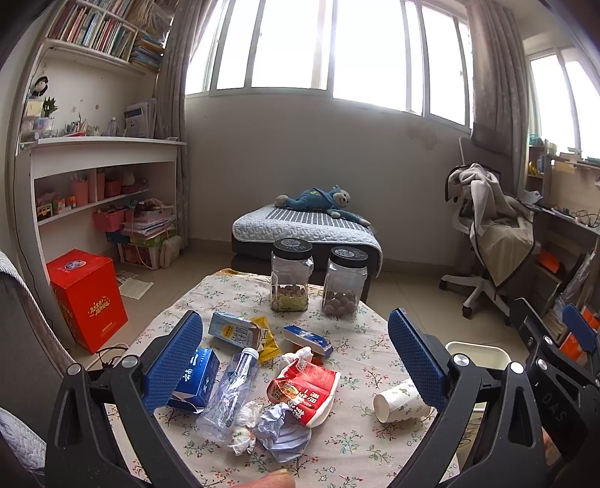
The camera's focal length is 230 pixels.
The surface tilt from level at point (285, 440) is 22 degrees.
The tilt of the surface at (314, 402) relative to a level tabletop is 32 degrees.
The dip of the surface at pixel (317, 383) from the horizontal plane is 7 degrees.
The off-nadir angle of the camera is 71 degrees.
